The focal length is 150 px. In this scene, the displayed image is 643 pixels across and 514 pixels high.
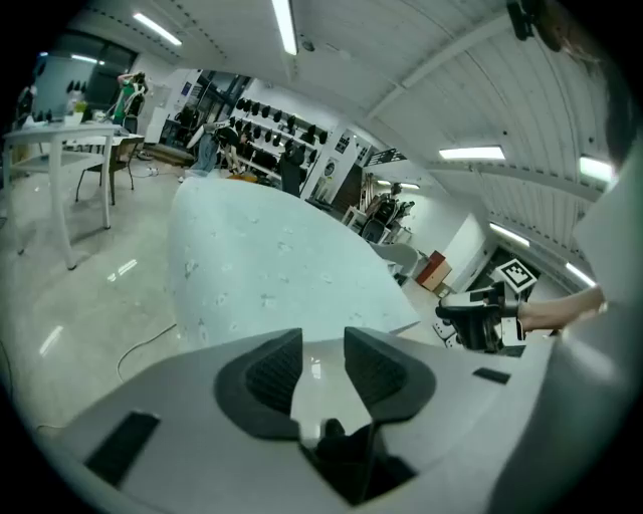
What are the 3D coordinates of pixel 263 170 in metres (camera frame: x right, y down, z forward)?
(-1.186, -1.748, 2.731)

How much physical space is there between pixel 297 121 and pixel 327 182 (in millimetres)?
2954

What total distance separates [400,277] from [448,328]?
1.836 m

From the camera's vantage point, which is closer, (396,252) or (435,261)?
(396,252)

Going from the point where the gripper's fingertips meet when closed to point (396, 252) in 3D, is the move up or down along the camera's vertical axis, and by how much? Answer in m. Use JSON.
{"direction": "up", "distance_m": 0.080}

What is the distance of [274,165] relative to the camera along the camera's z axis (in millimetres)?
2868

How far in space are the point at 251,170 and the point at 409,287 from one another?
4475 millimetres

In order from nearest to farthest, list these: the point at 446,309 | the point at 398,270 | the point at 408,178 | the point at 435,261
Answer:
the point at 446,309, the point at 398,270, the point at 435,261, the point at 408,178

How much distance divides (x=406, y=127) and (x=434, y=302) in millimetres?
3990

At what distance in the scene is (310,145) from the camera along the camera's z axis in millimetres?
2532

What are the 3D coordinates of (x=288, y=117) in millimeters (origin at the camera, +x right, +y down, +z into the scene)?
(-622, -2597, 2222)

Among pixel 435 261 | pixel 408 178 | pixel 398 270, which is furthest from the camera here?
pixel 408 178

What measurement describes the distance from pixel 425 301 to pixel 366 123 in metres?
4.209

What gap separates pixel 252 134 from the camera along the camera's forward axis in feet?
7.676

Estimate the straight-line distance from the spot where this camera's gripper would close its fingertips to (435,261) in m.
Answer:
4.510

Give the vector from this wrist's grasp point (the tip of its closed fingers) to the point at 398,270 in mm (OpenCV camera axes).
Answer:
(597, 65, 1009)

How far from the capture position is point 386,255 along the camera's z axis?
1255mm

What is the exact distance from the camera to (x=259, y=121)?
2.233 metres

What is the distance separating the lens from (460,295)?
0.683ft

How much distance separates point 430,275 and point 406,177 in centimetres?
364.7

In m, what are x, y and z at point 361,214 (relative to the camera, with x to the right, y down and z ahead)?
(0.734, -0.775, 2.723)

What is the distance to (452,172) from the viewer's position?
2.437m

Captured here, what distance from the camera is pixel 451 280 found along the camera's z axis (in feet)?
12.459

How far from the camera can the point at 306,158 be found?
2.700m

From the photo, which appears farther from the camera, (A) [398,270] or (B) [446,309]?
(A) [398,270]

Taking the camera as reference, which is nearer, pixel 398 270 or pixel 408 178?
pixel 398 270
